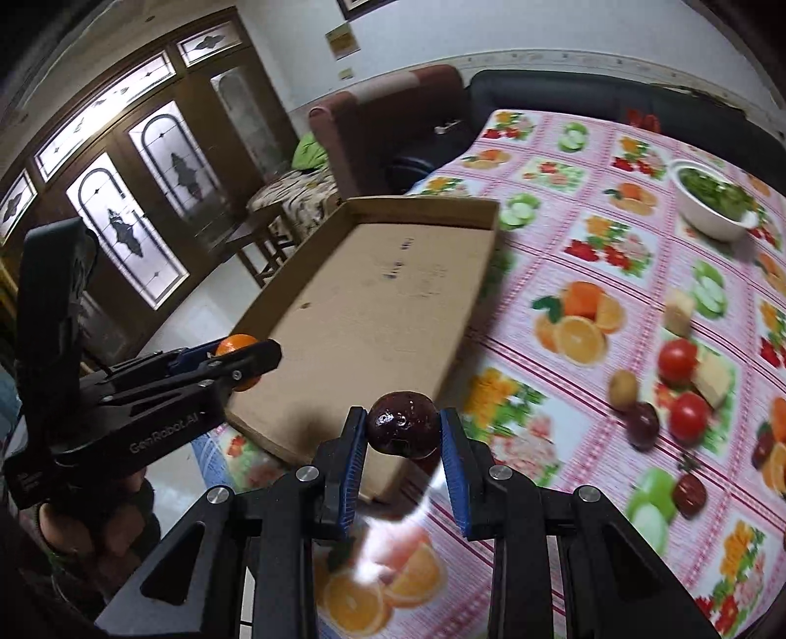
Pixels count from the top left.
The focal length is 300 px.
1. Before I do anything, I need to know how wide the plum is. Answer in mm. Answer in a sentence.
A gripper closing on the plum needs an opening of about 28mm.
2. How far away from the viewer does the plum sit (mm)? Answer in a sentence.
The scene depth at the plum is 107mm.
